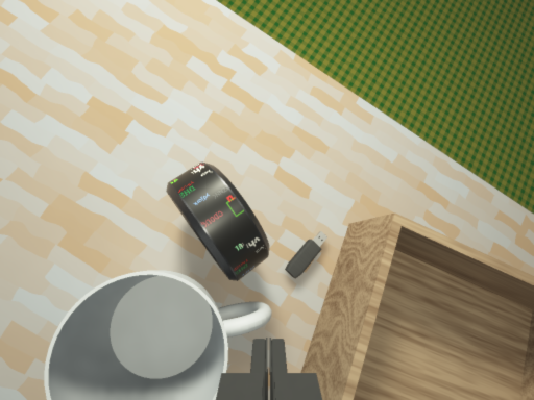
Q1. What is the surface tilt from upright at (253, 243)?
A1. 51°

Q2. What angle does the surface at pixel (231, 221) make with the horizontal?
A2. 10°

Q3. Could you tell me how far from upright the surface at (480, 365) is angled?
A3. 90°

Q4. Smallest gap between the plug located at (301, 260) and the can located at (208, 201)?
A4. 3 cm

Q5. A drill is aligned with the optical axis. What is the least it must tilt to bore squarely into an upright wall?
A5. 74°

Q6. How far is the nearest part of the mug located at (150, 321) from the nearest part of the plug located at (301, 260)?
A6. 4 cm

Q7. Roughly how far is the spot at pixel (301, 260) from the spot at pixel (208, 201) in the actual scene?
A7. 11 cm

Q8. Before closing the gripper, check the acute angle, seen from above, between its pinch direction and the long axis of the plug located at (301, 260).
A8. 48°

